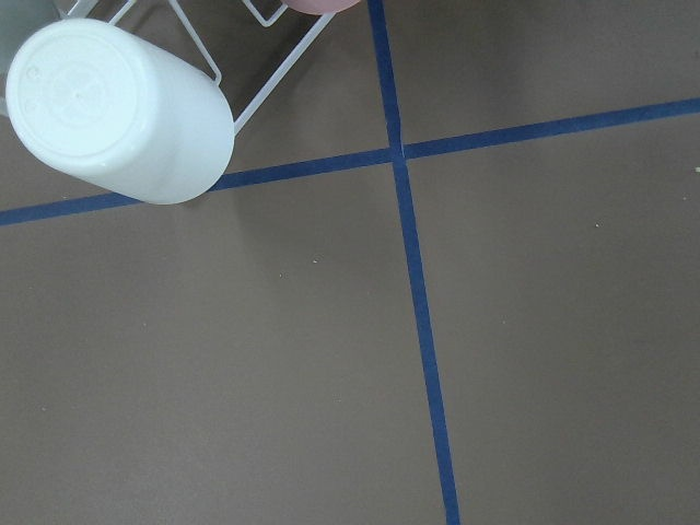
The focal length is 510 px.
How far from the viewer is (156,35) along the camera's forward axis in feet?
1.111

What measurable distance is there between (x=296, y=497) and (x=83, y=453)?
0.512 ft

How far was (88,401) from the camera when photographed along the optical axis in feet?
1.182

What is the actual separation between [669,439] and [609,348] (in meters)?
0.078

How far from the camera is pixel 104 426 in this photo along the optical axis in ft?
1.185

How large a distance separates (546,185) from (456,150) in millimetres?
65

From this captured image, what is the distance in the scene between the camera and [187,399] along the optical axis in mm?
358

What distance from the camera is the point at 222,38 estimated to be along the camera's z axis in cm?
33.8

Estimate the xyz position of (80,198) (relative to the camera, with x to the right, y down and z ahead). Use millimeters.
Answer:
(-185, -46, 349)

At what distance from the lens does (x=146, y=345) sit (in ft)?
1.168

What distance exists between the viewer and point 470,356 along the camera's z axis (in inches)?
13.85

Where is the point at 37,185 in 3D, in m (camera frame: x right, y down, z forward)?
(-0.215, -0.055, 0.349)

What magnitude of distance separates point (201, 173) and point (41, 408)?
24.0cm

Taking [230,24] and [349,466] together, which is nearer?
[230,24]

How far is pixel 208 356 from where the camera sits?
35.6 centimetres

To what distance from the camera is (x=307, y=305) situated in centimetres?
35.2

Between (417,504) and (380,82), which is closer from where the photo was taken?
(380,82)

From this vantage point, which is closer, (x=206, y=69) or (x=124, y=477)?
(x=206, y=69)

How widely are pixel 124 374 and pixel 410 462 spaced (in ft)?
0.692

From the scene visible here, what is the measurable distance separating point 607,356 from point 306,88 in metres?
0.274

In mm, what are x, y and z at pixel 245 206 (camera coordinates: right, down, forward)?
(-72, -41, 347)
